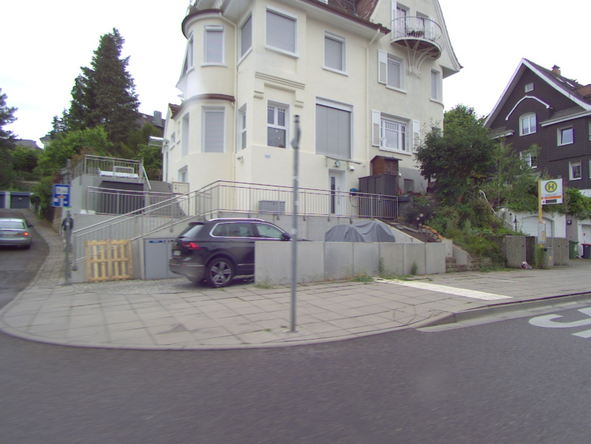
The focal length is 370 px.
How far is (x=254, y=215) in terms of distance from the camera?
40.1 feet

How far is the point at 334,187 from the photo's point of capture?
1410cm

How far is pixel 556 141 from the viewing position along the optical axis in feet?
107

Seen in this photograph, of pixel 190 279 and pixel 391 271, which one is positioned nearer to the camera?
pixel 190 279

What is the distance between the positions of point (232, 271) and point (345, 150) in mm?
9924

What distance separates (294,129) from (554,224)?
76.4ft

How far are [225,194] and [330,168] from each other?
4904mm

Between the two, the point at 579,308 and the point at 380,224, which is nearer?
the point at 579,308

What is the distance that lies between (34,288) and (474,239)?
14.1 metres

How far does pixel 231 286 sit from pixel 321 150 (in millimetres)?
9567

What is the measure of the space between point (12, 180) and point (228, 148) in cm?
6167

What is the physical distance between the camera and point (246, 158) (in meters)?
14.6

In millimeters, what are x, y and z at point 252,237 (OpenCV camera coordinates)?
(-1070, 380, 8960)

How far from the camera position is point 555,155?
3254cm

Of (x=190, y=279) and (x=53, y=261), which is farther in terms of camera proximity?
(x=53, y=261)

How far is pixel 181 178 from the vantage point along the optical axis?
14593 millimetres

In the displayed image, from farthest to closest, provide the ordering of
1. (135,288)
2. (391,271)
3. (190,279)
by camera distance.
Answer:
(391,271), (190,279), (135,288)

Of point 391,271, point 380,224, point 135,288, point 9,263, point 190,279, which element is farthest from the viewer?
point 9,263

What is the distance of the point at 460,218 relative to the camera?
52.0 ft

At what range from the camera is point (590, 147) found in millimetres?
30746

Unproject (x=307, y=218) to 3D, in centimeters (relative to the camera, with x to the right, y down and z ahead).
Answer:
(44, -13, 1341)

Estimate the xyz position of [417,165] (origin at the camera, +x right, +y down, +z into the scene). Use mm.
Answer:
(6420, -2836, 19339)

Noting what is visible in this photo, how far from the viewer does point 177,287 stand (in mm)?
8529
